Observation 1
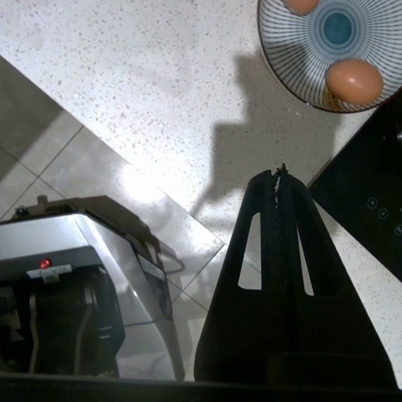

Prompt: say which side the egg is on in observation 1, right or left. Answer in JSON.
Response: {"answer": "right"}

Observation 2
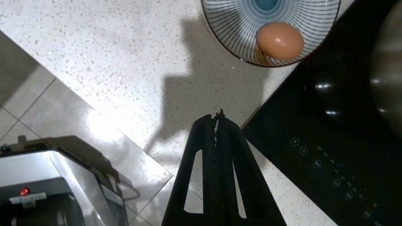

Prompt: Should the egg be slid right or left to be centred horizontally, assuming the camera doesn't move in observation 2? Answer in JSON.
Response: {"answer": "left"}

